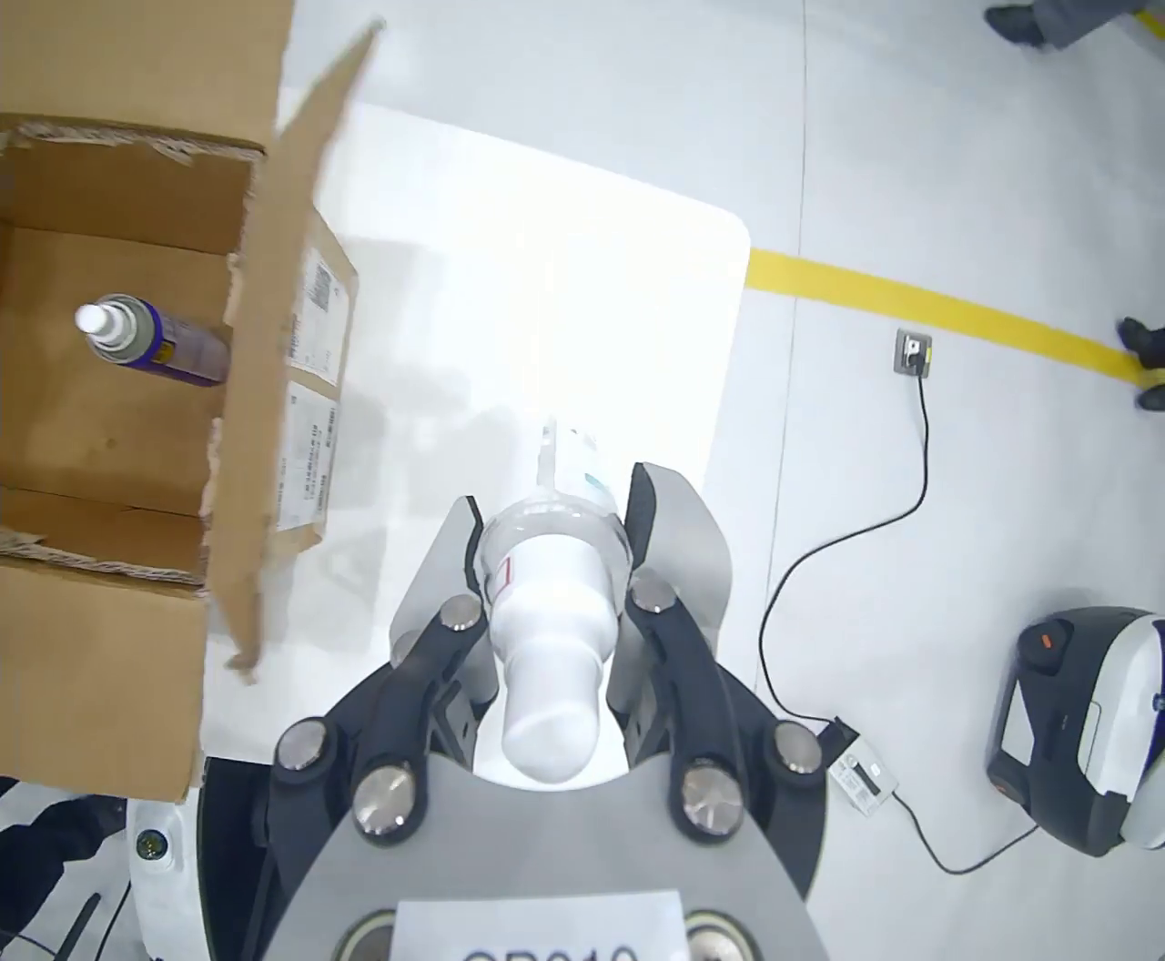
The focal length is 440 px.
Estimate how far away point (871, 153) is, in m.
1.11
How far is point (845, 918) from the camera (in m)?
1.19
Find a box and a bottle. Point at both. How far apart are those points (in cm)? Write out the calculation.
Box: pixel (147, 175), depth ≈ 22.9 cm
Bottle: pixel (123, 328), depth ≈ 23.8 cm
Difference across the image ≈ 9.0 cm
Depth difference = 23.8 − 22.9 = 0.9 cm
Distance = √(difference across the image² + depth difference²) = √(9.0² + 0.9²) = 9.0 cm
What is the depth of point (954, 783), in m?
1.20
